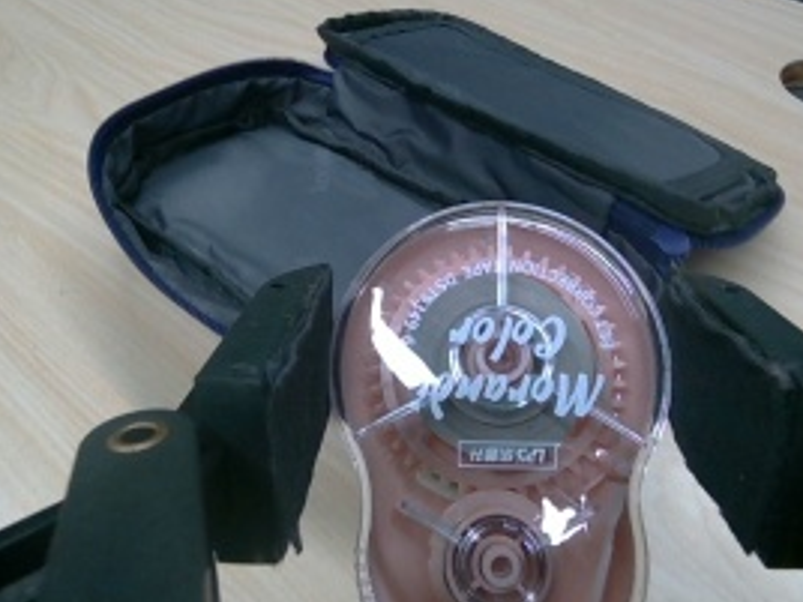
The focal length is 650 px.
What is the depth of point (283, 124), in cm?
31.3
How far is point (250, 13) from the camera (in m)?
0.39
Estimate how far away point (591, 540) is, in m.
0.08
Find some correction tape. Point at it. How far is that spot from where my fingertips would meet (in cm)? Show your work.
Where the fingertips would meet: pixel (490, 310), depth ≈ 11.2 cm
Correction tape: pixel (504, 354), depth ≈ 8.8 cm
Forward = object depth - fingertip depth = 8.8 - 11.2 = -2.4 cm
Right of the fingertips ≈ 0.0 cm
Down from the fingertips ≈ 0.5 cm
Straight-line distance = √(forward² + right² + down²) = √((-2.4)² + 0.0² + 0.5²) = 2.5 cm
